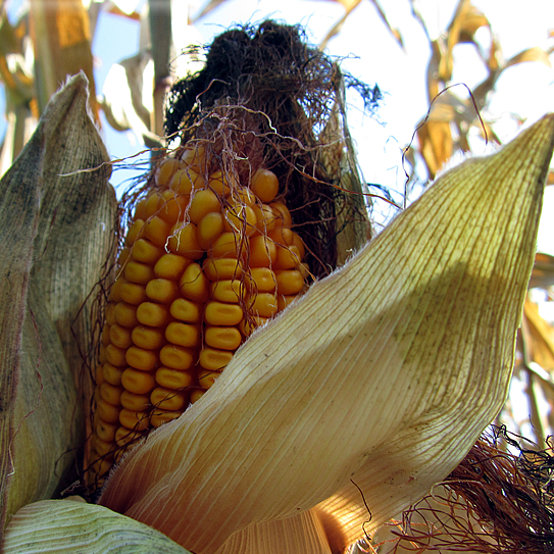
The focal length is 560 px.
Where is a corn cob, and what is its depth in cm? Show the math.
Location: (188, 295)
Edge pixels: (90, 485), (255, 169)
Span in pixels = sqrt((255 - 90)**2 + (485 - 169)**2) = 356 px
Physical span ~ 8.7 cm
Depth = focal length * physical span / span in pixels = 560 * 8.7 / 356 = 13.7 cm
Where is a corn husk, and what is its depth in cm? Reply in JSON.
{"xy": [40, 311], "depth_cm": 14.4}
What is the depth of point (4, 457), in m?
0.122
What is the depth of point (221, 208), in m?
0.139
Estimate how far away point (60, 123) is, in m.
0.144
